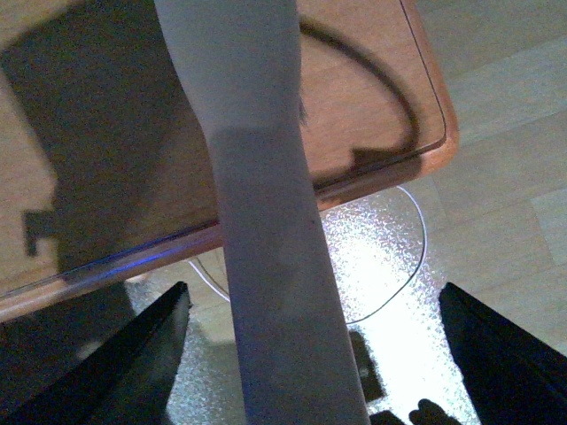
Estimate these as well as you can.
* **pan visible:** 0
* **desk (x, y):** (x=89, y=132)
